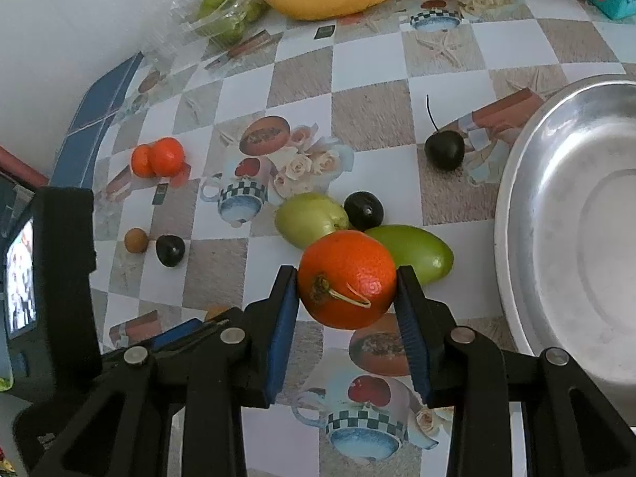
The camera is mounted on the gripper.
How wide do my fingers need to spread to hold the tangerine at pixel (345, 273)? 34 millimeters
What distance is the tangerine at pixel (345, 273) from the camera at? 103 millimeters
